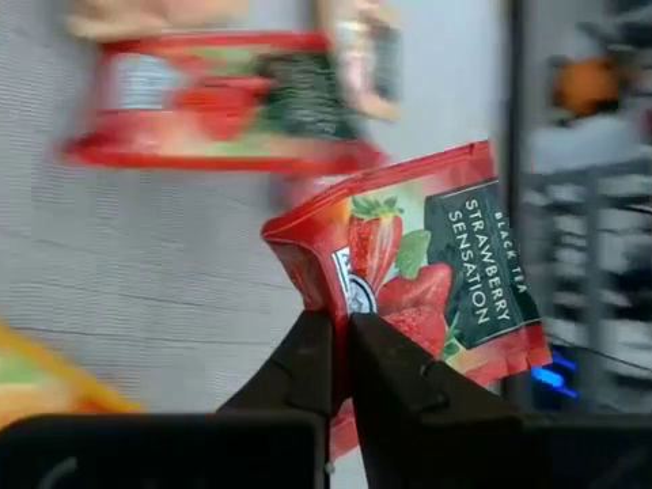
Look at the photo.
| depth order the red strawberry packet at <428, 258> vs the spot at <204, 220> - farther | spot at <204, 220> |
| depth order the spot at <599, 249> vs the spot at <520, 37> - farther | spot at <599, 249> |
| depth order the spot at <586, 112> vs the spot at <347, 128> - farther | spot at <586, 112> |
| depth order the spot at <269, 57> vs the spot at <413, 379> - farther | spot at <269, 57> |
